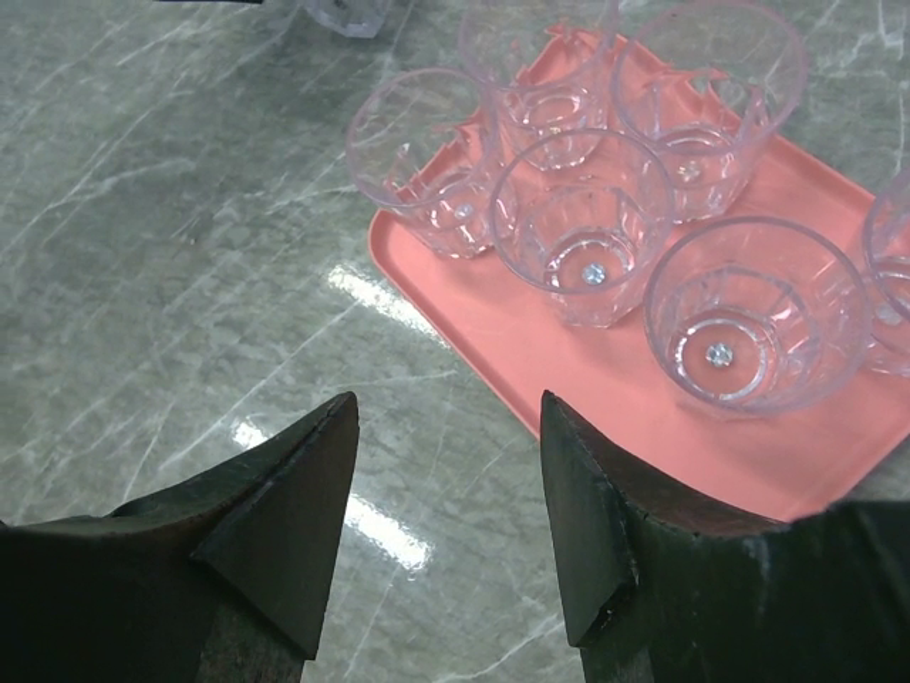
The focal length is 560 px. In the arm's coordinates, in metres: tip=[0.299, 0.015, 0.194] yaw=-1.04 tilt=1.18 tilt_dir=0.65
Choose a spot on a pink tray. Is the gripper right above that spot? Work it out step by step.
Pink tray: pixel (778, 468)
Going straight down, the gripper lands at: (547, 460)
Offset right in the image ≈ 0.119 m
Offset up in the image ≈ -0.006 m
Image right, in the arm's axes = (cos(yaw), sin(yaw)) = (cos(-1.04), sin(-1.04)) = (0.506, -0.862)
Image up, in the arm's axes = (-sin(yaw), cos(yaw)) = (0.862, 0.506)
Move = offset right × image right + offset up × image up = 0.119 × (0.506, -0.862) + (-0.006) × (0.862, 0.506) = (0.055, -0.106) m
Target = tip + move = (0.299, 0.015) + (0.055, -0.106) = (0.354, -0.091) m
Distance to move = √(0.055² + (-0.106)²) = 0.119 m
Lined up (within 0.02 m)? 0.119 ≥ 0.02, so no
